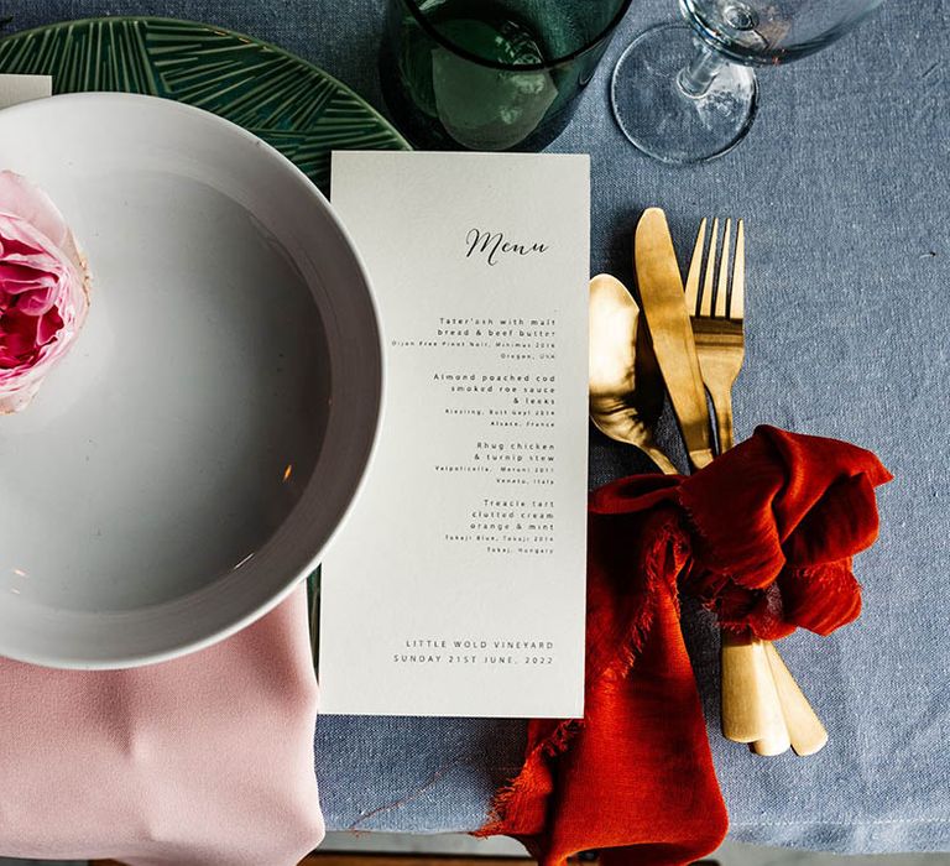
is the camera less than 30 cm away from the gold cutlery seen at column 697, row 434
No.

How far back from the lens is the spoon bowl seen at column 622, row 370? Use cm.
About 57.1 cm.

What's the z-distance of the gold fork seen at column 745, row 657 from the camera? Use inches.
About 22.3 in.

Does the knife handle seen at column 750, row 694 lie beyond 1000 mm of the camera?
No.

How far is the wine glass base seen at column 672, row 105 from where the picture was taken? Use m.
About 0.591 m.

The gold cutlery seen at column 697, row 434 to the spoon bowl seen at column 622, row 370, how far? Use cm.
About 3.8 cm.

